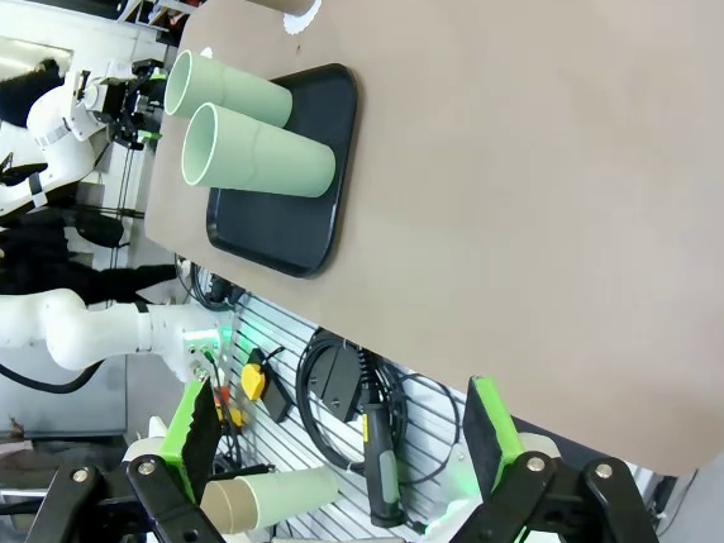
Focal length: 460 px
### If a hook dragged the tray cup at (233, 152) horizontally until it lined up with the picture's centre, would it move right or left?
right

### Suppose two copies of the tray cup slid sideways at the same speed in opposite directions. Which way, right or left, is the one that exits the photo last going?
right

